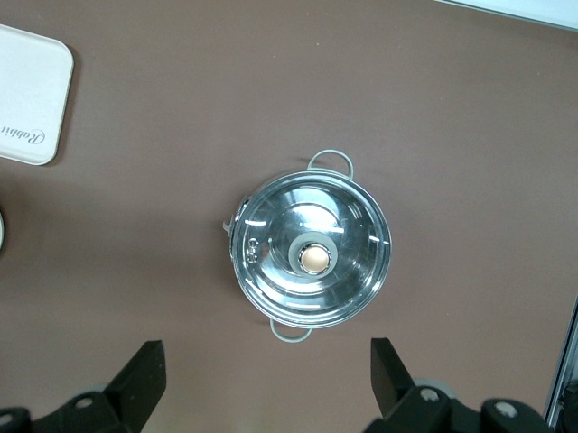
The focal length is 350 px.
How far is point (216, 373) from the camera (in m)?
0.68
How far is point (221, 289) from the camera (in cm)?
66.2
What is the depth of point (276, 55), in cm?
62.5
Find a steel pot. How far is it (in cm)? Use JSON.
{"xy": [310, 250], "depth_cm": 47.9}
